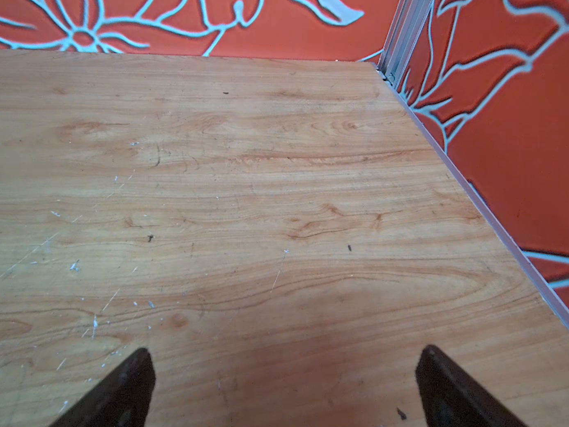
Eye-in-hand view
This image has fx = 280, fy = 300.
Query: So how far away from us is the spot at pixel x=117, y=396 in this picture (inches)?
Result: 3.0 inches
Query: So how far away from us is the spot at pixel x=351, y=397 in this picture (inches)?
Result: 6.2 inches
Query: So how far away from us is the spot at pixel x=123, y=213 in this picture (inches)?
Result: 8.4 inches
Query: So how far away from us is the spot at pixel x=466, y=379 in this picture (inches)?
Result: 3.0 inches
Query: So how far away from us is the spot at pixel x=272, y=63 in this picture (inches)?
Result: 15.1 inches
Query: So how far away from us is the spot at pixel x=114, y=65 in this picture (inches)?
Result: 13.2 inches
